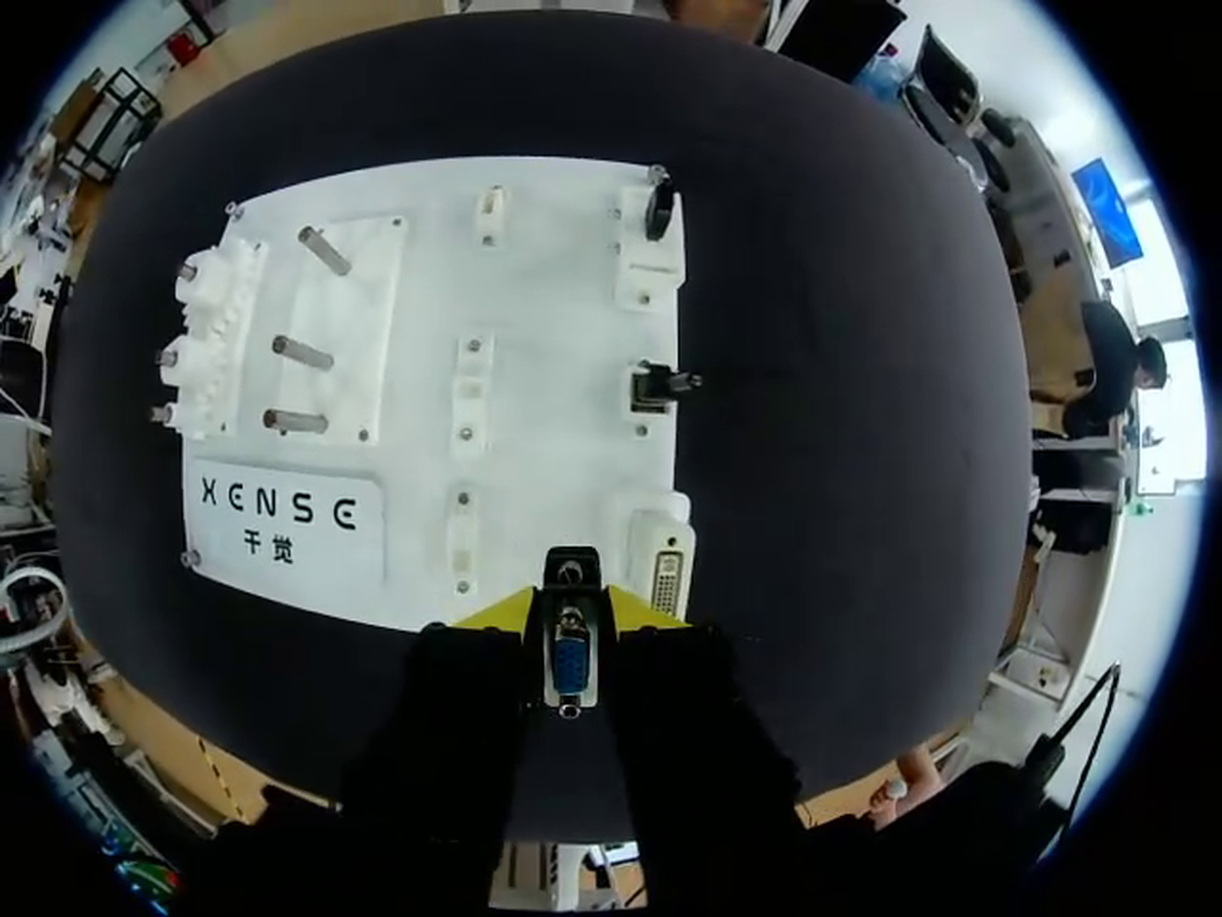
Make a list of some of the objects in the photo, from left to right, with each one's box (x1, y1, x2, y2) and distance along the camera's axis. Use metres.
- white plastic board: [183, 159, 684, 630], 0.180 m
- metal peg: [263, 409, 328, 434], 0.128 m
- metal peg: [271, 334, 334, 371], 0.127 m
- metal peg: [298, 225, 351, 277], 0.125 m

